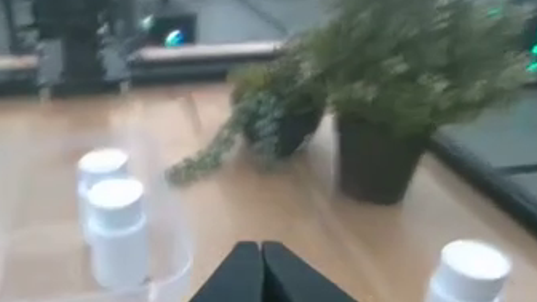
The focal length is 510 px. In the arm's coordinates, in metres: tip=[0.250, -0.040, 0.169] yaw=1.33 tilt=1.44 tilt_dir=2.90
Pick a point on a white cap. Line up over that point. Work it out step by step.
White cap: pixel (473, 269)
Spot straight below the gripper: below the picture
Offset right in the picture ~ 0.139 m
Offset up in the picture ~ 0.141 m
Picture right, in the arm's axes = (cos(yaw), sin(yaw)) = (cos(1.33), sin(1.33)) = (0.238, 0.971)
Picture up, in the arm's axes = (-sin(yaw), cos(yaw)) = (-0.971, 0.238)
Move = offset right * picture right + offset up * picture up = 0.139 * (0.238, 0.971) + 0.141 * (-0.971, 0.238) = (-0.104, 0.169) m
Target = tip + move = (0.250, -0.040) + (-0.104, 0.169) = (0.146, 0.129) m
Distance to move = sqrt((-0.104)**2 + 0.169**2) = 0.198 m
Lined up already (within 0.02 m)? 0.198 >= 0.02, so no
